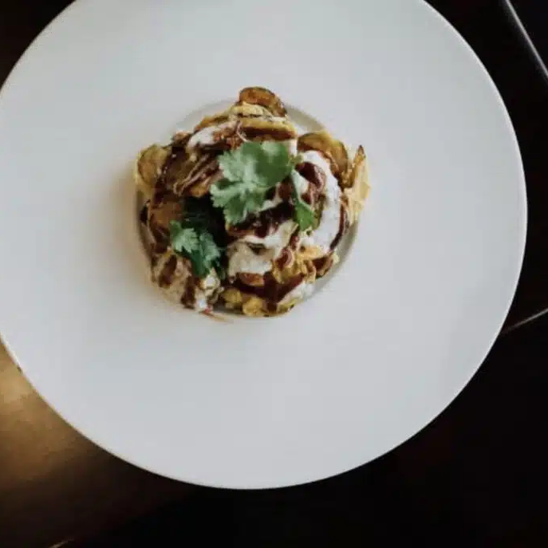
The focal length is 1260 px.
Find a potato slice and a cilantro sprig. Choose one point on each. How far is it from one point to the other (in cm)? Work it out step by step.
Potato slice: pixel (356, 185), depth ≈ 66.8 cm
Cilantro sprig: pixel (255, 180), depth ≈ 61.1 cm
Difference in the image plane ≈ 5.4 cm
Depth difference = 66.8 − 61.1 = 5.7 cm
Distance = √(difference in the image plane² + depth difference²) = √(5.4² + 5.7²) = 7.9 cm
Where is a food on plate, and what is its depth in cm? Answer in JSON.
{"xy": [247, 208], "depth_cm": 61.3}
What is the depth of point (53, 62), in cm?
66.6
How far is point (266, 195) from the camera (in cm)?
62.0
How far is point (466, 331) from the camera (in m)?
0.674
